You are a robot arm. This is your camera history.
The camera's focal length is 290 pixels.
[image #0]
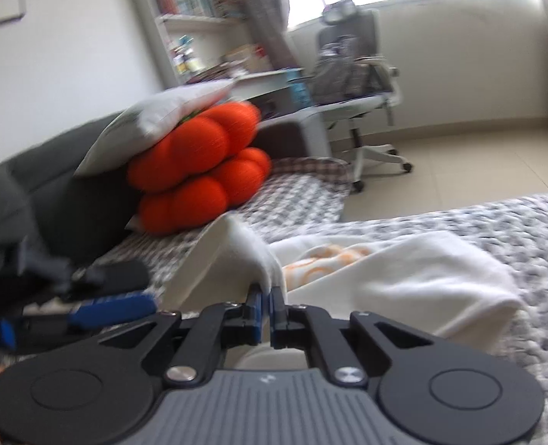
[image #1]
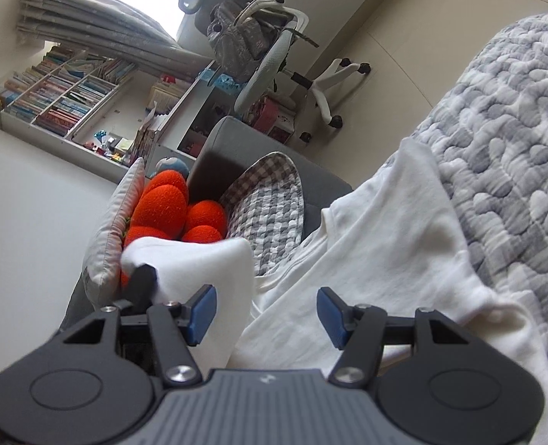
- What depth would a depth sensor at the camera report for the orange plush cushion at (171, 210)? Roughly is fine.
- about 617 mm
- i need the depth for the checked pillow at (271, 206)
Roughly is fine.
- about 623 mm
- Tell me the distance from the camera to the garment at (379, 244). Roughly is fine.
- about 181 mm
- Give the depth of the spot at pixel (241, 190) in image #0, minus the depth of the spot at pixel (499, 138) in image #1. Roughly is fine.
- 516 mm
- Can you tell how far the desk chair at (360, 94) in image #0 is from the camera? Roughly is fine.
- about 1372 mm
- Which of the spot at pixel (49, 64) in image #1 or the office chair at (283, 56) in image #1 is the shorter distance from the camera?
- the office chair at (283, 56) in image #1
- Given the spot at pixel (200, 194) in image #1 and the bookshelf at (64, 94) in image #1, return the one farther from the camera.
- the bookshelf at (64, 94) in image #1
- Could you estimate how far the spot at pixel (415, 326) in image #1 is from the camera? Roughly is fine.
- about 79 mm
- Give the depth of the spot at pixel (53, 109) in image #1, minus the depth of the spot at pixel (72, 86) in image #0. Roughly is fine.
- 329 mm
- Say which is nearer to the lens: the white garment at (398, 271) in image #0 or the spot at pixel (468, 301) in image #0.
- the spot at pixel (468, 301) in image #0
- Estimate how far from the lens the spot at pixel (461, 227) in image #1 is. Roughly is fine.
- about 140 mm
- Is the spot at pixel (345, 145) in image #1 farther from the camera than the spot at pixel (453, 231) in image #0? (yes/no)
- yes
